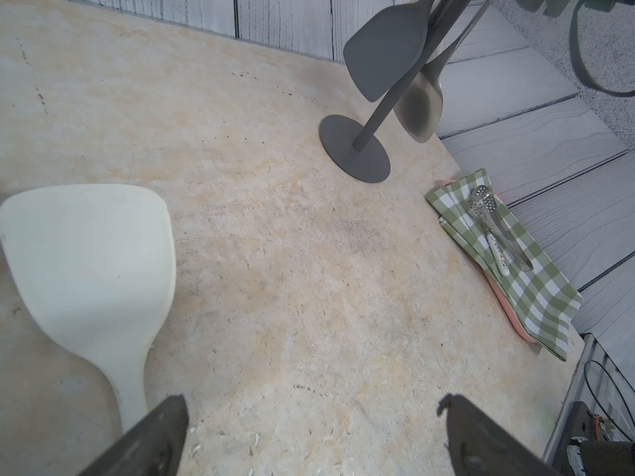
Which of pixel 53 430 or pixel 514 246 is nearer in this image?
pixel 53 430

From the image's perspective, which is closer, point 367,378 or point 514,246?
point 367,378

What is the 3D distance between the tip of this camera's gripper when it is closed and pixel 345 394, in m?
0.172

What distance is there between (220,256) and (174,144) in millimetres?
129

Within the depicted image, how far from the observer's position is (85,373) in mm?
163

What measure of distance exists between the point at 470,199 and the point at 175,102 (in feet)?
1.654

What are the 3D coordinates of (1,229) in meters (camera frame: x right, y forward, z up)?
(-0.192, 0.154, 0.005)

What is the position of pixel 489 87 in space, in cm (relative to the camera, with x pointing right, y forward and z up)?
(37.0, 60.7, 30.2)

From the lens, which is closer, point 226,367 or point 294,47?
point 226,367

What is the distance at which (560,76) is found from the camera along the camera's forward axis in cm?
52.8

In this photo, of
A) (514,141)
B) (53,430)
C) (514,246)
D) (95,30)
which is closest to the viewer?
(53,430)

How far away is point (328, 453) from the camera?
0.210m

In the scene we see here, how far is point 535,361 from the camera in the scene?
1.377 ft

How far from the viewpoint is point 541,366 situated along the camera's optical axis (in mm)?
420

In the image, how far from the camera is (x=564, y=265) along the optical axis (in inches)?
22.30

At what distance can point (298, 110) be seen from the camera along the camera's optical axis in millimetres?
426

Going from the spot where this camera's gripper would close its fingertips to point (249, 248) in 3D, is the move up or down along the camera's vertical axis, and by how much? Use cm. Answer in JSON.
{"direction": "up", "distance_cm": 4.4}

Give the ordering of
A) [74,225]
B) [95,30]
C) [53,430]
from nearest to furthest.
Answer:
[53,430]
[74,225]
[95,30]

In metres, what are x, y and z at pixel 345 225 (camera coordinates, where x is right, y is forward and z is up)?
(0.036, 0.351, 0.014)

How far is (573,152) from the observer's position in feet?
1.747

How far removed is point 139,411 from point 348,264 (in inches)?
9.12

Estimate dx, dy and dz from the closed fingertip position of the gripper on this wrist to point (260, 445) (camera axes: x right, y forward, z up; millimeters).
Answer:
(-40, 97, -90)

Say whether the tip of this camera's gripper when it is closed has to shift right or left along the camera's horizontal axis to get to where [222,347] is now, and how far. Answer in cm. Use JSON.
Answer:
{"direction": "left", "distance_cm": 7.4}

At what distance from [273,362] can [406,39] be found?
348 mm

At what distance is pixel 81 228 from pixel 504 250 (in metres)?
0.614

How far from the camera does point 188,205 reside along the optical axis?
0.834 ft

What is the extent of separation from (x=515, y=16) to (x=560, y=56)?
117 mm
